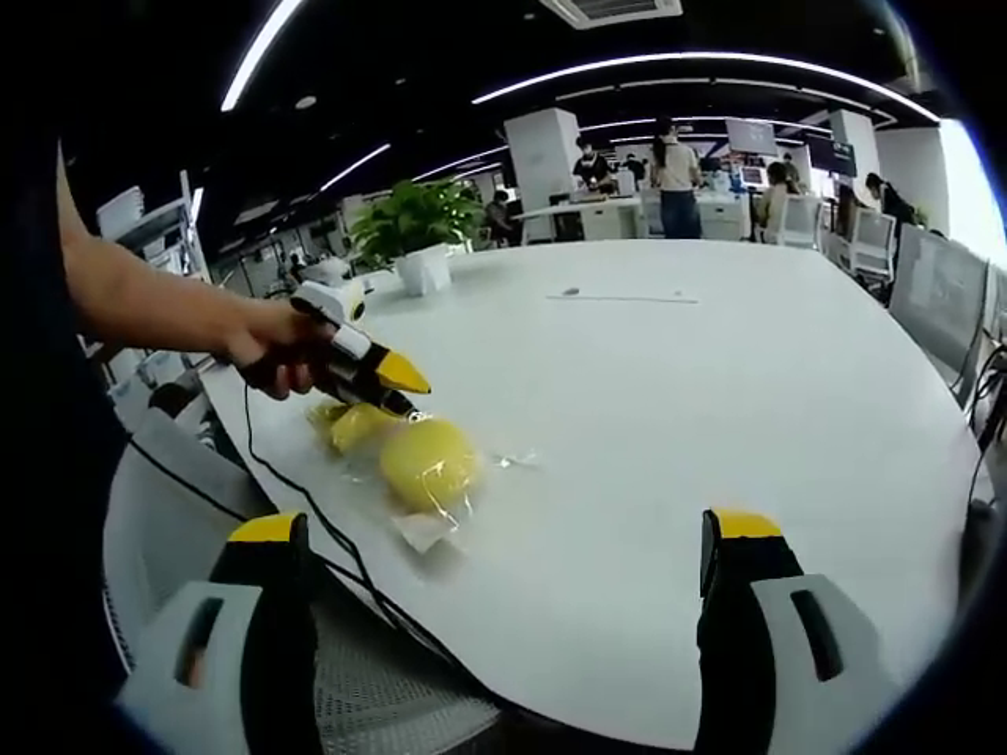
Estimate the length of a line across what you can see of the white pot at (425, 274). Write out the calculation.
True span ≈ 13.7 cm
Edges: (401, 279), (448, 264)
Apparent span = √((448 − 401)² + (279 − 264)²) = 49 px
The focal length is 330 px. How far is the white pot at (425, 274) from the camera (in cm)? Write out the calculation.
Depth = focal length × true span / apparent span = 330 × 13.7 / 49 = 92.3 cm
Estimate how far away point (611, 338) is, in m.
0.438
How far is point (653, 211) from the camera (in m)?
2.638
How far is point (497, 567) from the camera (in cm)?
19.6
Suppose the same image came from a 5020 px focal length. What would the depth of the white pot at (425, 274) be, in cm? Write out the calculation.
Depth = focal length × true span / apparent span = 5020 × 13.7 / 49 = 1403.6 cm
